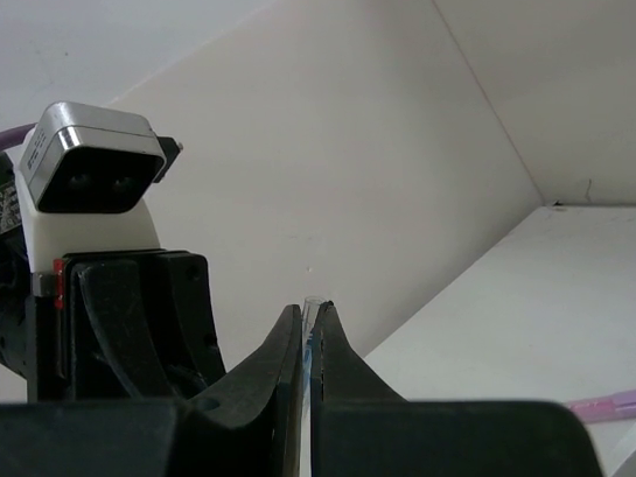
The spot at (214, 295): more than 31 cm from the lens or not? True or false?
true
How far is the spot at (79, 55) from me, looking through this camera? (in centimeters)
~67 cm
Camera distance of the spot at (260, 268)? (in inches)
~30 in
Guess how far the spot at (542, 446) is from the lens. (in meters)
~0.03 m
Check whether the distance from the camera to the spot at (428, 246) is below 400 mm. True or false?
false
